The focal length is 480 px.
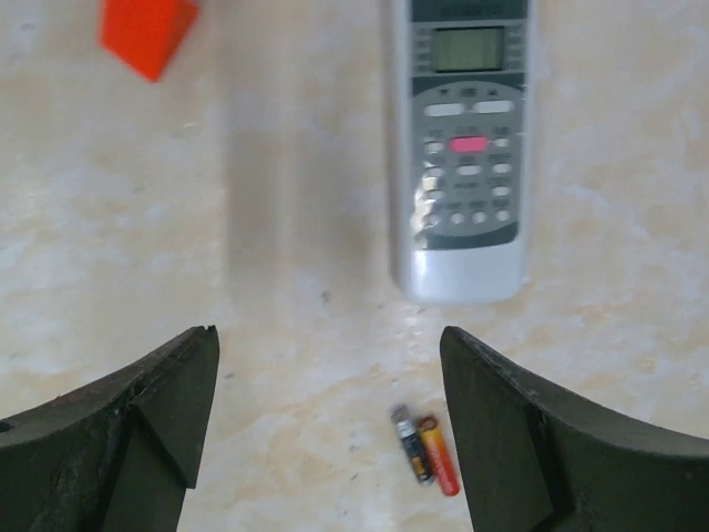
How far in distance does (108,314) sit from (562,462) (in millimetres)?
201

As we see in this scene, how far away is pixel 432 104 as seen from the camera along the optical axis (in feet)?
0.608

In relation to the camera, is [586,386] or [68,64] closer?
[68,64]

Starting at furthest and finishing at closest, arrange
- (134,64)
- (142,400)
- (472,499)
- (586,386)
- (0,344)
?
(586,386), (0,344), (134,64), (472,499), (142,400)

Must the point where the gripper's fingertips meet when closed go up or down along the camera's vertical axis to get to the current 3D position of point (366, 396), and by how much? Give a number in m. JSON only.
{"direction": "down", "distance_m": 0.042}

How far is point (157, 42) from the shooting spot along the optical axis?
17.0cm

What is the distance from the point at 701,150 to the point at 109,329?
0.279 metres

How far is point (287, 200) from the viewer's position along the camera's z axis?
206 mm

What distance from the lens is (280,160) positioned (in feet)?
0.660

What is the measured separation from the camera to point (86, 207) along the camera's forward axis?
19.9cm

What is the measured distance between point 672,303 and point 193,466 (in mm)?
231

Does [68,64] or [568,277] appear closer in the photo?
[68,64]

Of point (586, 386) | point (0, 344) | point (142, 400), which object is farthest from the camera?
point (586, 386)

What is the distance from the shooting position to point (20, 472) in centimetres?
5.5

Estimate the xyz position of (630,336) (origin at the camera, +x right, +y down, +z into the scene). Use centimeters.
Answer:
(13.7, 3.5, 24.0)

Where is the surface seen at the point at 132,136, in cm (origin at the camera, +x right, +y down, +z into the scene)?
(-9.1, -5.3, 19.3)

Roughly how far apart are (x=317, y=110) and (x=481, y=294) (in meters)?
0.105

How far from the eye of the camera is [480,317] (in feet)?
0.753

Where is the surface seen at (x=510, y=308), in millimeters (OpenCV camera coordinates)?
(74, 20, 230)

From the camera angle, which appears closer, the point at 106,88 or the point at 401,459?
the point at 106,88

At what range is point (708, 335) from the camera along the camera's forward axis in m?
0.244

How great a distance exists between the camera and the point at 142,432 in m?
0.090

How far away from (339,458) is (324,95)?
0.573 feet

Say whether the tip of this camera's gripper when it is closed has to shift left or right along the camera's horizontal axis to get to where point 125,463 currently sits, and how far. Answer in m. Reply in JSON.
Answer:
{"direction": "left", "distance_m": 0.031}

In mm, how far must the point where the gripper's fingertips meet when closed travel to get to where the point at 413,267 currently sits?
70

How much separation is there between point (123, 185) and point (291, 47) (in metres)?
0.090

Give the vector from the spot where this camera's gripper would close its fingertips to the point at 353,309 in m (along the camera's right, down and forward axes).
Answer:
(0.009, -0.001, 0.074)
